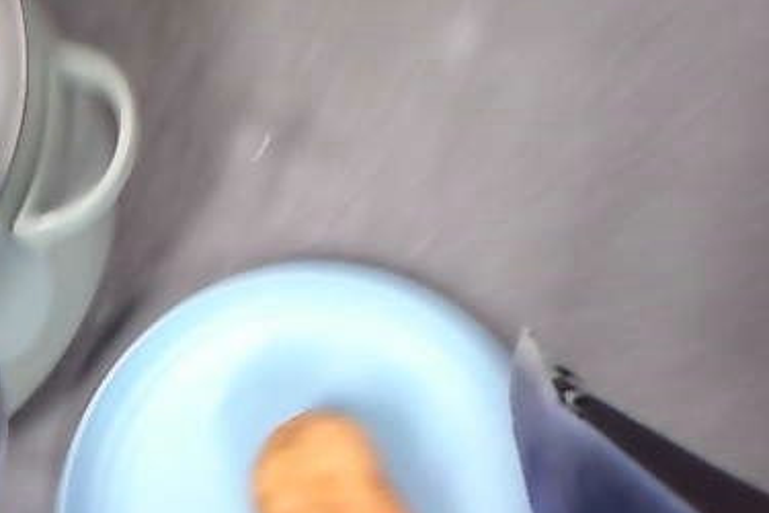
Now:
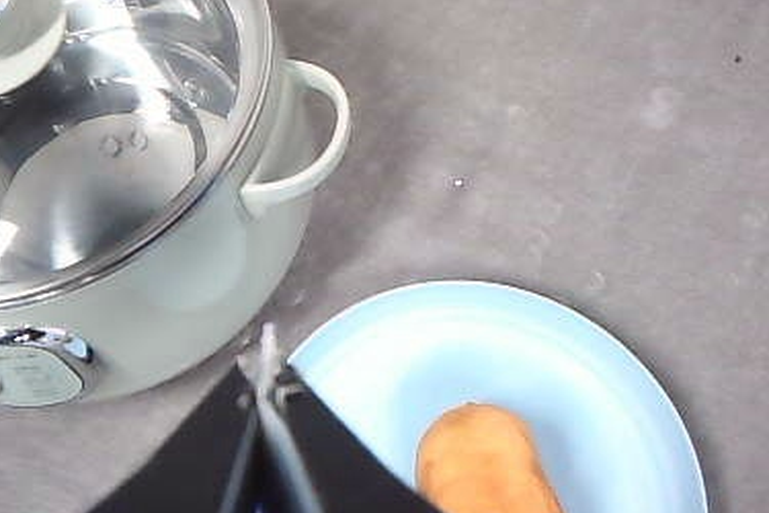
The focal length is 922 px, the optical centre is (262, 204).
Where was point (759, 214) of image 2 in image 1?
[579, 137]
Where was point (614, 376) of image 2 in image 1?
[450, 346]
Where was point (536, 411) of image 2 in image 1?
[375, 394]
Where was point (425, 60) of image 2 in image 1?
[211, 3]
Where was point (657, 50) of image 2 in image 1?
out of view
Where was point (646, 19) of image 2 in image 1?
out of view
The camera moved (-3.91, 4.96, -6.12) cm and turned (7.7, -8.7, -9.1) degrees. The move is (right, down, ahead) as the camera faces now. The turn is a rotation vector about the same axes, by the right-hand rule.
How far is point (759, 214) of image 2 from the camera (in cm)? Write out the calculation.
Match in image 1: (579, 137)
Lens distortion: small
Corrected for the turn = (579, 137) rotated by (-7.7, 8.7, 9.1) degrees = (743, 327)
Parallax in y = 327 − 214 = 113 px
Pixels from centre = 327 − 204 = 123 px
Depth = (focal length × move down − pixels from centre × move ahead) ÷ parallax = (922 × 4.96 − 123 × (-6.12)) ÷ 113 = (4573.12 − (-752.76)) ÷ 113 = 5325.88 ÷ 113 = 47.1 cm
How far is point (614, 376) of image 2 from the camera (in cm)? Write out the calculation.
Match in image 1: (450, 346)
Lens distortion: small
Corrected for the turn = (450, 346) rotated by (-7.7, 8.7, 9.1) degrees = (573, 527)
Parallax in y = 527 − 376 = 151 px
Pixels from centre = 527 − 204 = 323 px
Depth = (focal length × move down − pixels from centre × move ahead) ÷ parallax = (922 × 4.96 − 323 × (-6.12)) ÷ 151 = (4573.12 − (-1976.76)) ÷ 151 = 6549.88 ÷ 151 = 43.4 cm
